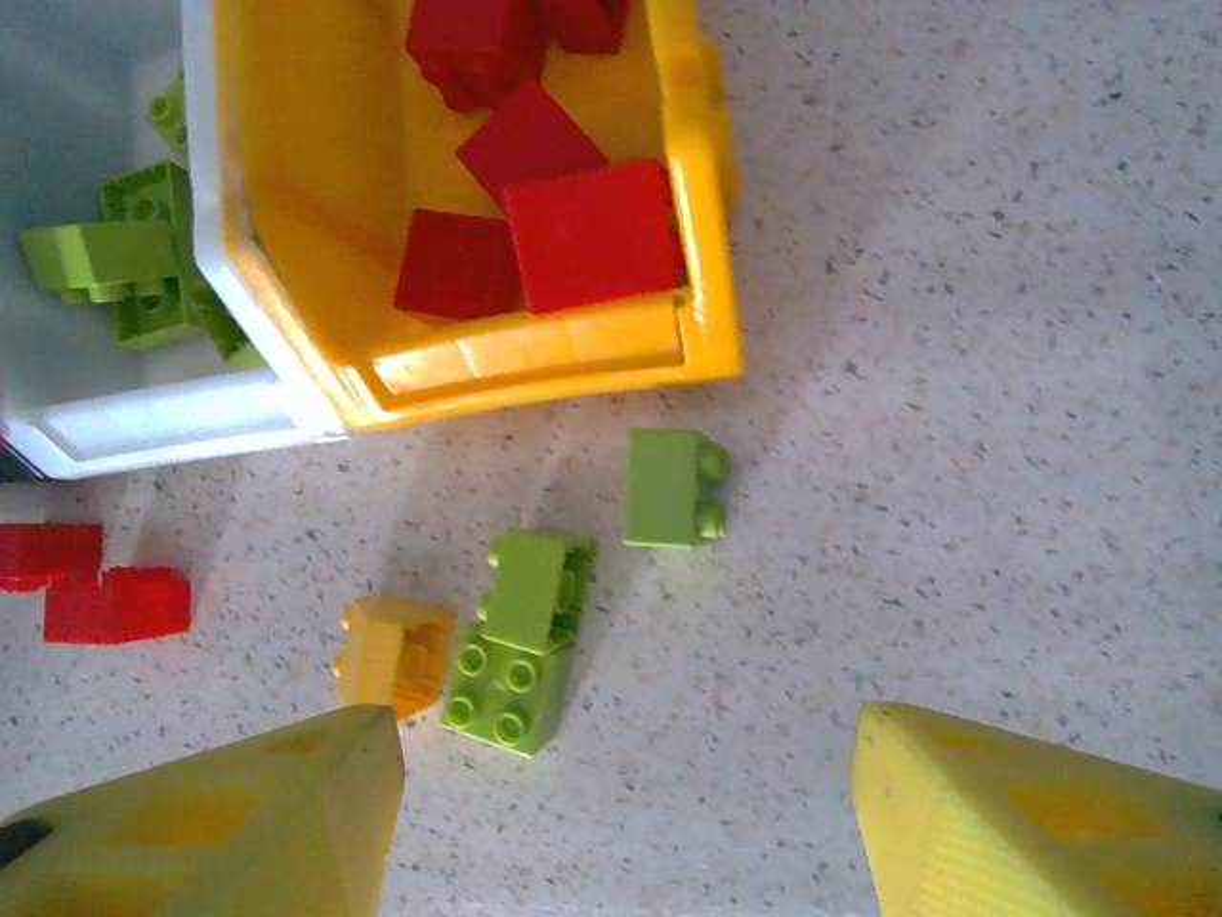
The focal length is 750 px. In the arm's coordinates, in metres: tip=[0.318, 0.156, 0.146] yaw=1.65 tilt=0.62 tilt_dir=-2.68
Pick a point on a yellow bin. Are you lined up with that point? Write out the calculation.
Yellow bin: pixel (340, 142)
Where the gripper would land if it went straight down: (741, 631)
Gap right in the picture ≈ -0.109 m
Gap up in the picture ≈ 0.145 m
Picture right, in the arm's axes = (cos(yaw), sin(yaw)) = (cos(1.65), sin(1.65)) = (-0.079, 0.997)
Picture up, in the arm's axes = (-sin(yaw), cos(yaw)) = (-0.997, -0.079)
Move = gap right * picture right + gap up * picture up = -0.109 * (-0.079, 0.997) + 0.145 * (-0.997, -0.079) = (-0.136, -0.120) m
Target = tip + move = (0.318, 0.156) + (-0.136, -0.120) = (0.182, 0.036) m
Distance to move = sqrt((-0.136)^2 + (-0.120)^2) = 0.181 m
Lined up (within 0.02 m)? 0.181 >= 0.02, so no
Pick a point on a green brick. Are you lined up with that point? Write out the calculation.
Green brick: pixel (531, 610)
Where the gripper would land if it went straight down: (741, 631)
Gap right in the picture ≈ -0.055 m
Gap up in the picture ≈ 0.008 m
Picture right, in the arm's axes = (cos(yaw), sin(yaw)) = (cos(1.65), sin(1.65)) = (-0.079, 0.997)
Picture up, in the arm's axes = (-sin(yaw), cos(yaw)) = (-0.997, -0.079)
Move = gap right * picture right + gap up * picture up = -0.055 * (-0.079, 0.997) + 0.008 * (-0.997, -0.079) = (-0.004, -0.055) m
Target = tip + move = (0.318, 0.156) + (-0.004, -0.055) = (0.314, 0.101) m
Distance to move = sqrt((-0.004)^2 + (-0.055)^2) = 0.055 m
Lined up (within 0.02 m)? 0.055 >= 0.02, so no
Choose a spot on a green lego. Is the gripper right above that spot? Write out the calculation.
Green lego: pixel (676, 467)
Where the gripper would land if it went straight down: (741, 631)
Gap right in the picture ≈ -0.012 m
Gap up in the picture ≈ 0.046 m
Picture right, in the arm's axes = (cos(yaw), sin(yaw)) = (cos(1.65), sin(1.65)) = (-0.079, 0.997)
Picture up, in the arm's axes = (-sin(yaw), cos(yaw)) = (-0.997, -0.079)
Move = gap right * picture right + gap up * picture up = -0.012 * (-0.079, 0.997) + 0.046 * (-0.997, -0.079) = (-0.045, -0.016) m
Target = tip + move = (0.318, 0.156) + (-0.045, -0.016) = (0.273, 0.140) m
Distance to move = sqrt((-0.045)^2 + (-0.016)^2) = 0.048 m
Lined up (within 0.02 m)? 0.048 >= 0.02, so no
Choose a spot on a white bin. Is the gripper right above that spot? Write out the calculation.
White bin: pixel (96, 405)
Where the gripper would land if it went straight down: (741, 631)
Gap right in the picture ≈ -0.196 m
Gap up in the picture ≈ 0.072 m
Picture right, in the arm's axes = (cos(yaw), sin(yaw)) = (cos(1.65), sin(1.65)) = (-0.079, 0.997)
Picture up, in the arm's axes = (-sin(yaw), cos(yaw)) = (-0.997, -0.079)
Move = gap right * picture right + gap up * picture up = -0.196 * (-0.079, 0.997) + 0.072 * (-0.997, -0.079) = (-0.056, -0.201) m
Target = tip + move = (0.318, 0.156) + (-0.056, -0.201) = (0.262, -0.045) m
Distance to move = sqrt((-0.056)^2 + (-0.201)^2) = 0.209 m
Lined up (within 0.02 m)? 0.209 >= 0.02, so no
